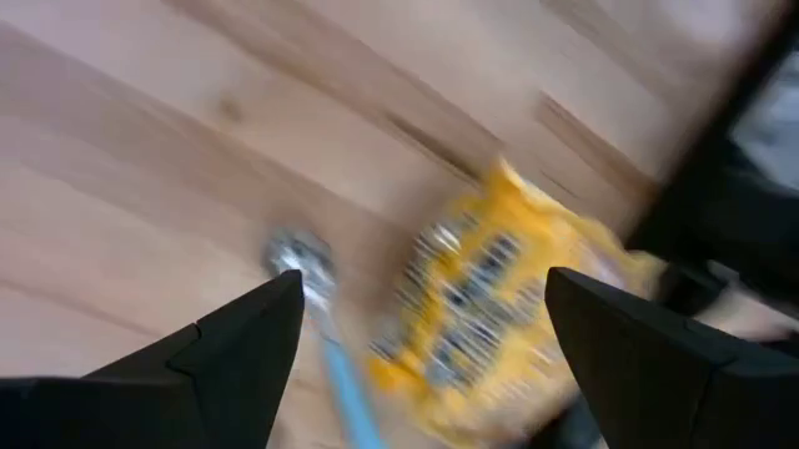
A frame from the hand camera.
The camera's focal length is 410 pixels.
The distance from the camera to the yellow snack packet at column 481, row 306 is 16.5cm.
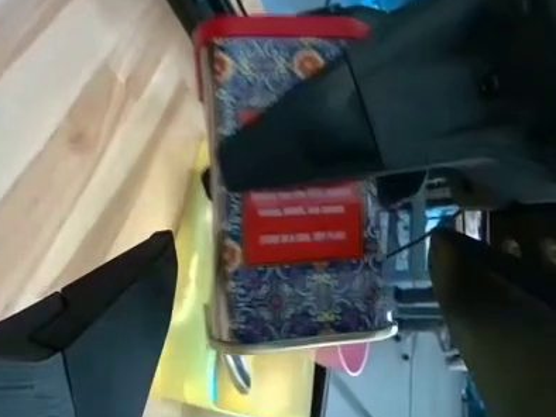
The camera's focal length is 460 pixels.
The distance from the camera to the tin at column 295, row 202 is 10.7cm.
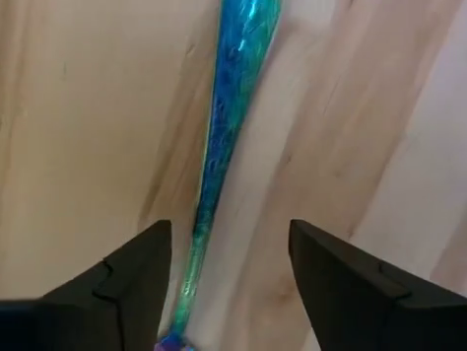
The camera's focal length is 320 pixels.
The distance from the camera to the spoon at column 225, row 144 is 11.2cm.
